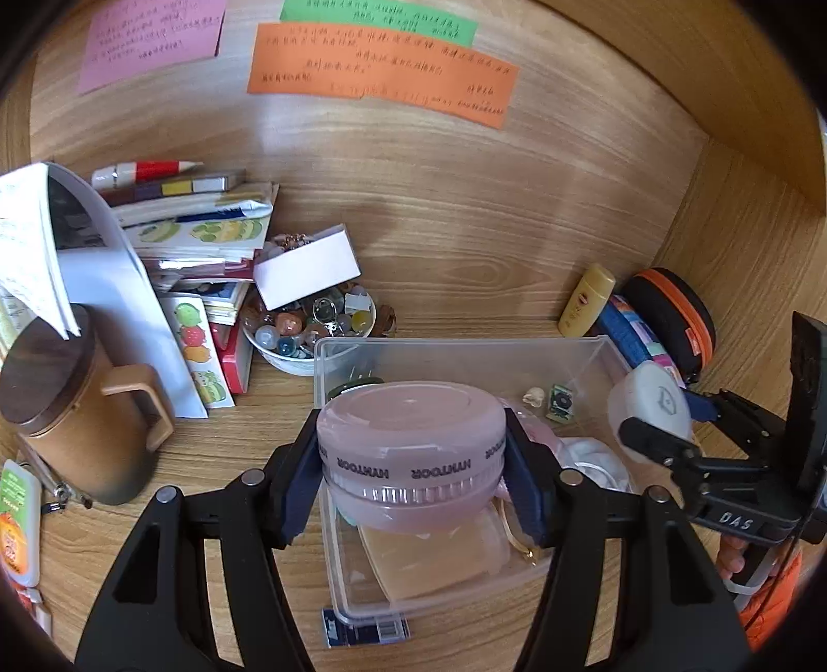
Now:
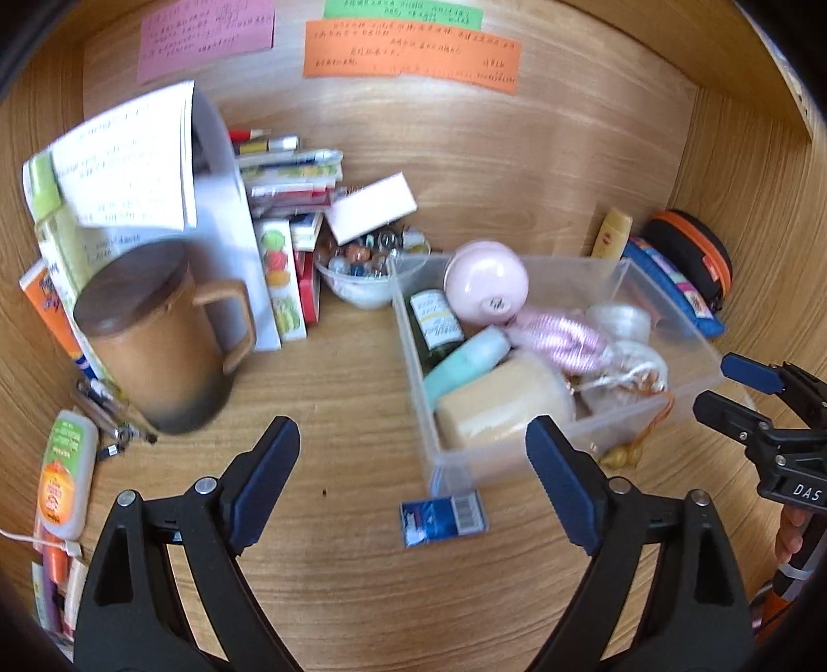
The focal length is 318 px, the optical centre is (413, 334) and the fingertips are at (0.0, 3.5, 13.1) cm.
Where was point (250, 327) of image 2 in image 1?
[165, 412]
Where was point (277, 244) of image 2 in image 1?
[192, 319]
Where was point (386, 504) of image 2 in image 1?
[308, 605]
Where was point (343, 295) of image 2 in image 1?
[274, 365]
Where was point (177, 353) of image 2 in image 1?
[92, 443]
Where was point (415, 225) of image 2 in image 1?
[363, 281]
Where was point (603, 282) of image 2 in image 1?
[570, 360]
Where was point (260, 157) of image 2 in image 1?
[179, 206]
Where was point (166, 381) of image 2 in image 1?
[87, 466]
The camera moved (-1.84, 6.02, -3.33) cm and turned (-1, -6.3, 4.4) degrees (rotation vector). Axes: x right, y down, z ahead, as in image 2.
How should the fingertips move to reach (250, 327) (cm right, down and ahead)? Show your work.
Same point in image 1: (165, 412)
Lens distortion: too large to triangulate
Estimated depth ≈ 18.9 cm
Right of the camera ≈ -10.6 cm
Down from the camera ≈ -0.4 cm
From the fingertips = (right, down, depth) − fingertips = (-10.6, -0.4, 18.9) − (0.0, 3.5, 13.1) = (-10.6, -3.9, 5.8) cm
Between the fingers? no
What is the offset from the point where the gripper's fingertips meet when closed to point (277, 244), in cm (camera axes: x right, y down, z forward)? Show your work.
Same point in image 1: (192, 319)
Lens distortion: too large to triangulate
Estimated depth ≈ 20.1 cm
Right of the camera ≈ -9.4 cm
Down from the camera ≈ -6.3 cm
From the fingertips = (right, down, depth) − fingertips = (-9.4, -6.3, 20.1) − (0.0, 3.5, 13.1) = (-9.4, -9.8, 7.0) cm
Between the fingers? no
